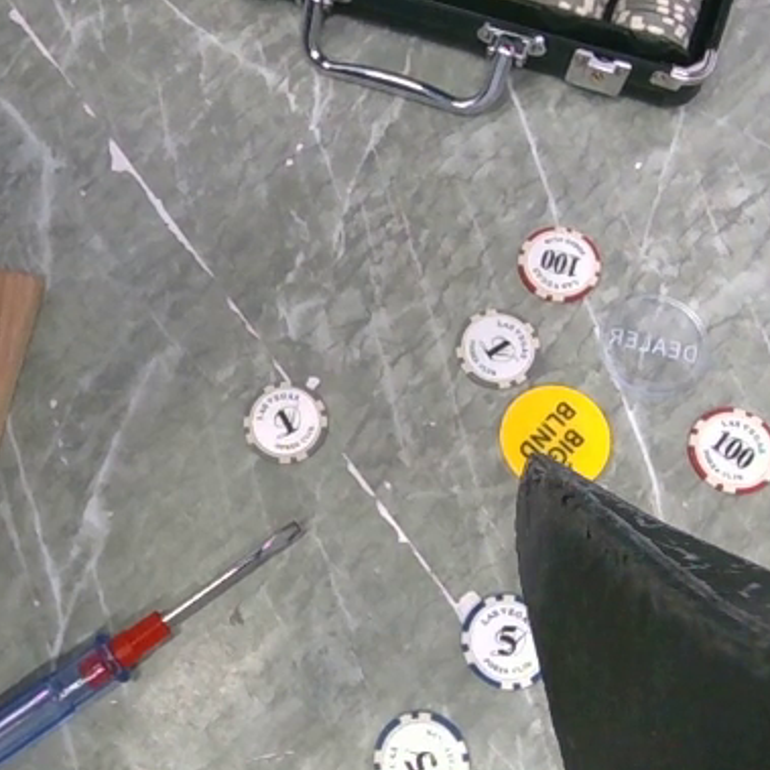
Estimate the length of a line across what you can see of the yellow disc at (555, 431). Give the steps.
Real size ≈ 5.0 cm
Edge pixels: (500, 428), (610, 434)
Size in the image = √((610 - 500)² + (434 - 428)²) = 110 px
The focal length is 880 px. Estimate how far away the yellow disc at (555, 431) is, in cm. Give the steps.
Distance = focal length · real size / size in the image = 880 · 5.0 / 110 = 40.0 cm
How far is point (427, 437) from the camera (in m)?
0.415
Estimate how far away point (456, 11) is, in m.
0.445
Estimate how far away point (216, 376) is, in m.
0.432
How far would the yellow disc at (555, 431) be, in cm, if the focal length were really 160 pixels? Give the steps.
Distance = focal length · real size / size in the image = 160 · 5.0 / 110 = 7.3 cm
